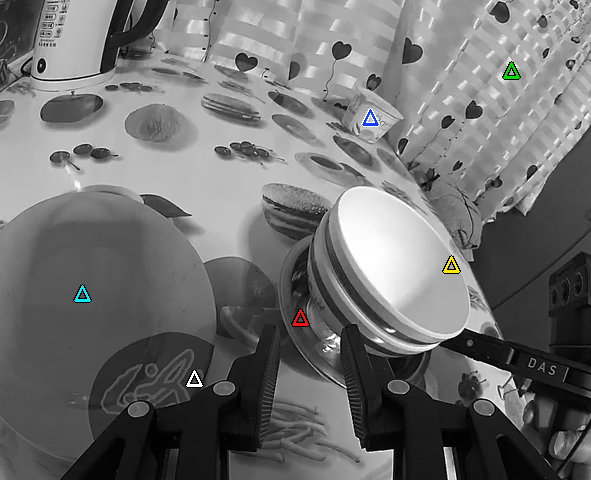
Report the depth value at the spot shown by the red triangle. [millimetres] ~154 mm
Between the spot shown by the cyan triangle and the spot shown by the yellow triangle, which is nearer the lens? the spot shown by the cyan triangle
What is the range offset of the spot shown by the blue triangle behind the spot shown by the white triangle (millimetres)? ~389 mm
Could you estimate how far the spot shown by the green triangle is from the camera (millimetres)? ~561 mm
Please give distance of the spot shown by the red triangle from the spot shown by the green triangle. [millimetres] ~949 mm
